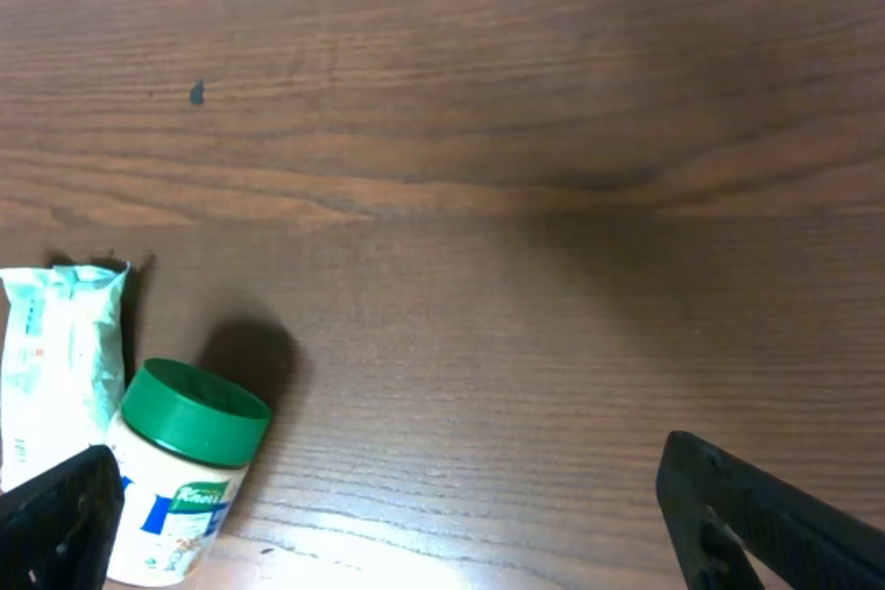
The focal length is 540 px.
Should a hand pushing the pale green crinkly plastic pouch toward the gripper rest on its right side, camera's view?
no
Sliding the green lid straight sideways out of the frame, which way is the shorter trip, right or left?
left
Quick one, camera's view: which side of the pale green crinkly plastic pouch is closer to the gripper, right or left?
right
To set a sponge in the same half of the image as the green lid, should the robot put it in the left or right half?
left
